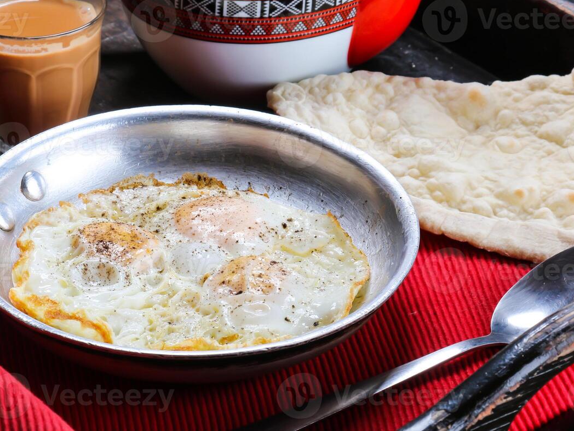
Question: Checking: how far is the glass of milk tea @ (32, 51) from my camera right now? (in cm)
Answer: 57.5 centimetres

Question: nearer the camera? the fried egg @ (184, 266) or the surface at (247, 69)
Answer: the fried egg @ (184, 266)

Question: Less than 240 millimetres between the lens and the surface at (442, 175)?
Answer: no

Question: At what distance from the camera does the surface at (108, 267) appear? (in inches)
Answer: 19.8 inches

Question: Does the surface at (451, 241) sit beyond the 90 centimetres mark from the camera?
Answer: no

